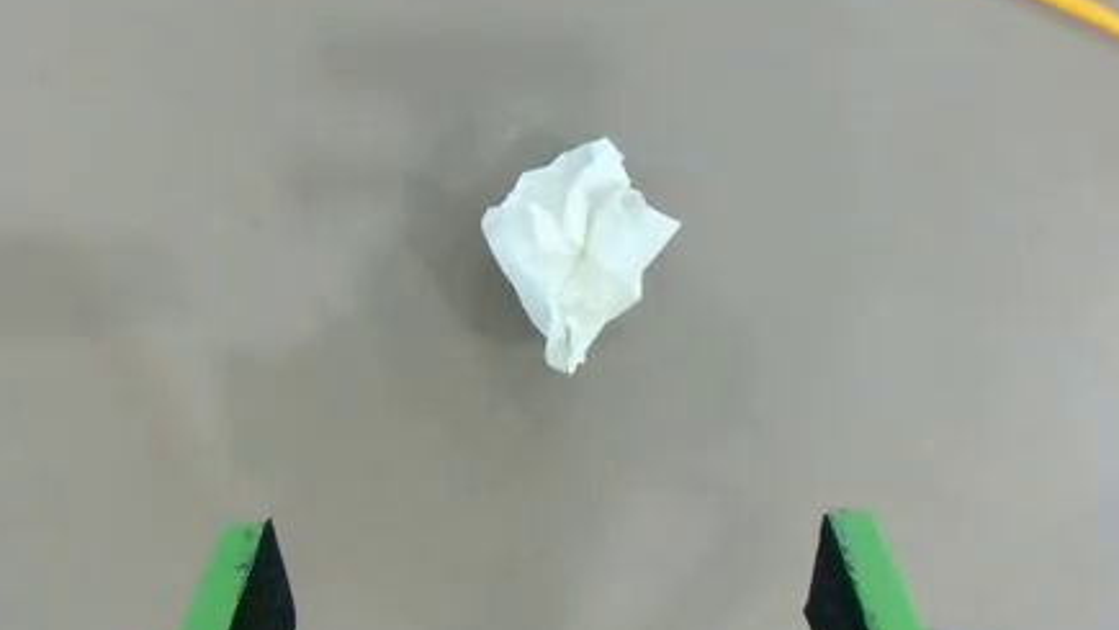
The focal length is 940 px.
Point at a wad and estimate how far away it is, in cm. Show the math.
Location: (580, 250)
Opposite edges: (513, 187), (631, 305)
Size in pixels = √((631 - 513)² + (305 - 187)²) = 167 px
Physical size ≈ 4.7 cm
Depth = focal length · physical size / size in pixels = 940 · 4.7 / 167 = 26.5 cm
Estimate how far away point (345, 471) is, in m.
0.271
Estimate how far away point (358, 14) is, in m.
0.261
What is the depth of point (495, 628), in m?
0.283
